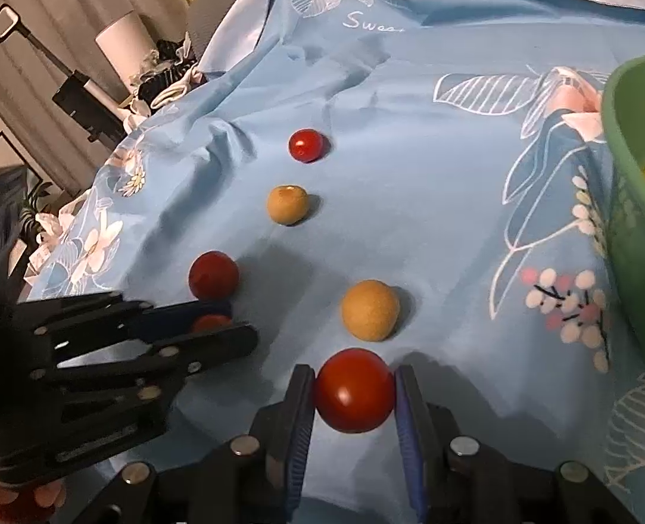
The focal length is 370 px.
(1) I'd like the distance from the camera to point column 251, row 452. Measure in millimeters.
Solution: I'd say 74 millimeters.
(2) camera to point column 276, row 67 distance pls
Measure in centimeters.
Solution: I'd estimate 45.9 centimeters.
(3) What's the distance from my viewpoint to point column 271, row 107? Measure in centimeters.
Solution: 30.3 centimeters from the camera.
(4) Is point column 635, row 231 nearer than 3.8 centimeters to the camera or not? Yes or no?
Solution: No.
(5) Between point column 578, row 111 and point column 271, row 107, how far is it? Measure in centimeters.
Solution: approx 24.3 centimeters
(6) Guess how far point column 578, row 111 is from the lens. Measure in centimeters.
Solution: Maybe 16.5 centimeters.
